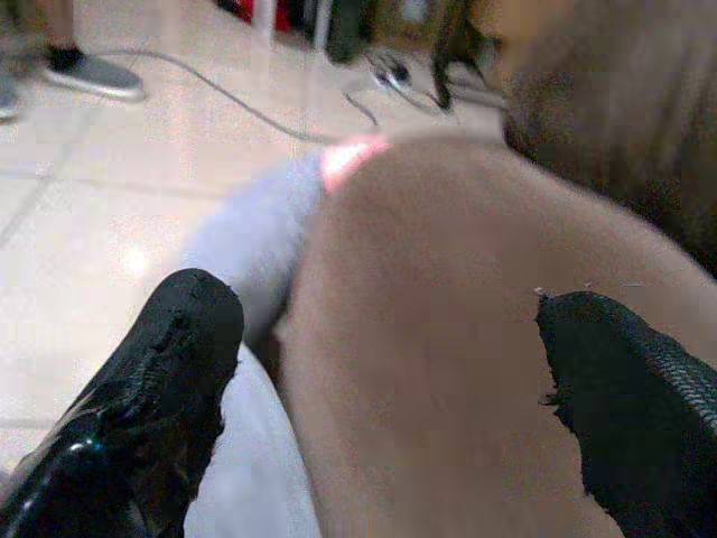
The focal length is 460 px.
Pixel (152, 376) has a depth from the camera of 6.6 centimeters.
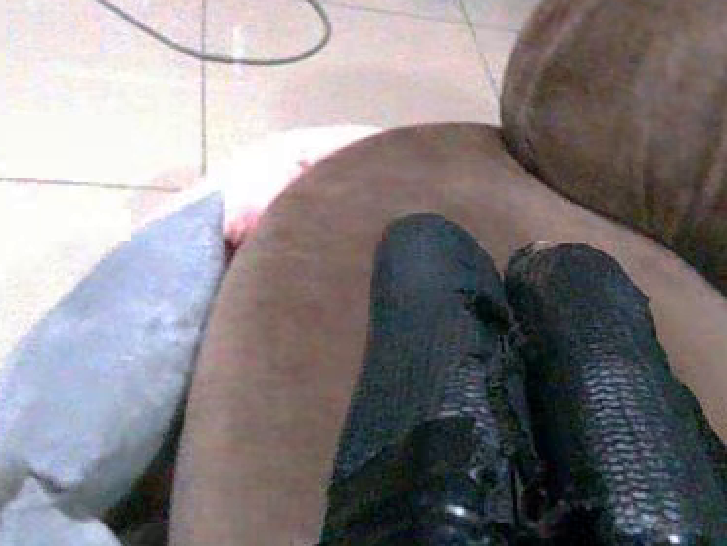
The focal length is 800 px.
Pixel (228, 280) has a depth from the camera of 65.0 centimeters.
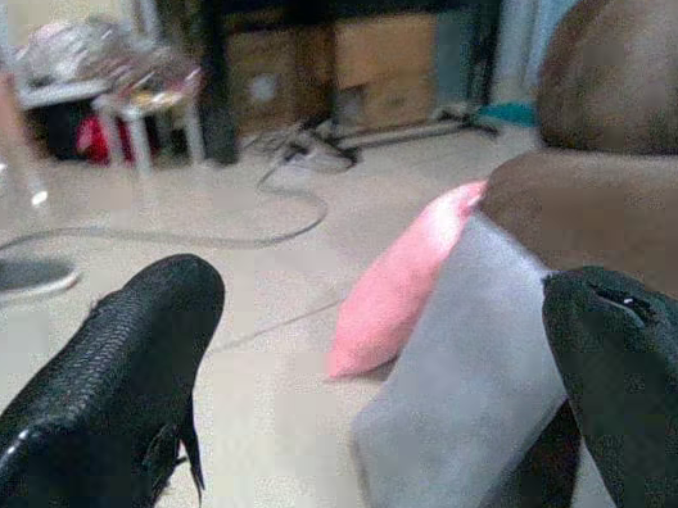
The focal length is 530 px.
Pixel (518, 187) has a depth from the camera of 75.3 centimeters.
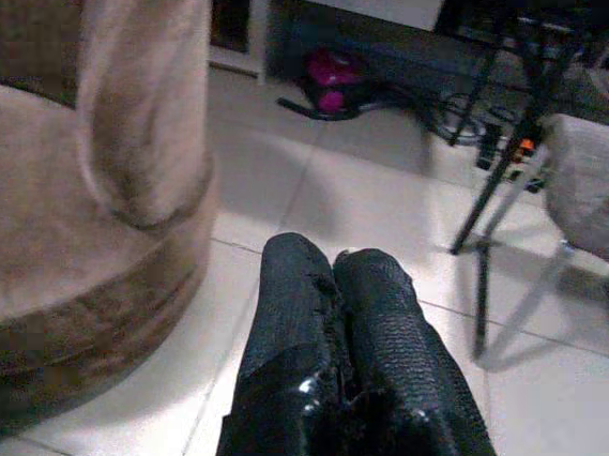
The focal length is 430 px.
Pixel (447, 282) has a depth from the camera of 114.0 centimeters.
